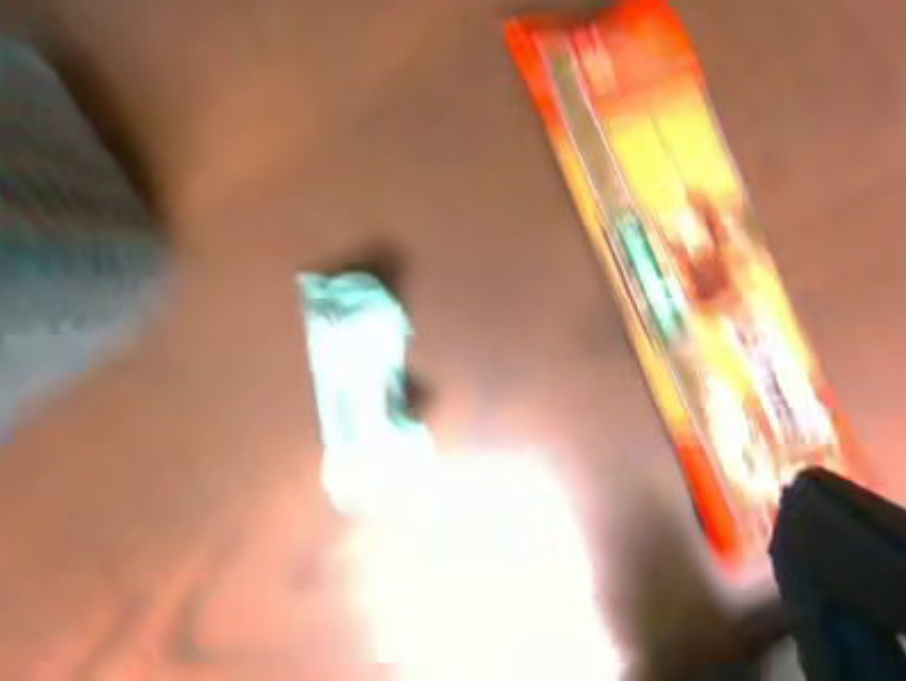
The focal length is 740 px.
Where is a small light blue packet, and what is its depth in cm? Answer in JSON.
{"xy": [358, 374], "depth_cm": 40.4}
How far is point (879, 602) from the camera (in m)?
0.075
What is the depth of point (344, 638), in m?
0.455
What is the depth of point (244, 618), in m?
0.467
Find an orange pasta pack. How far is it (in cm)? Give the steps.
Location: (674, 249)
Edges: (615, 299), (761, 240)
Size in pixels = √((761 − 615)² + (299 − 240)²) = 157 px
Actual size ≈ 8.0 cm
Distance = focal length × actual size / size in pixels = 740 × 8.0 / 157 = 37.7 cm
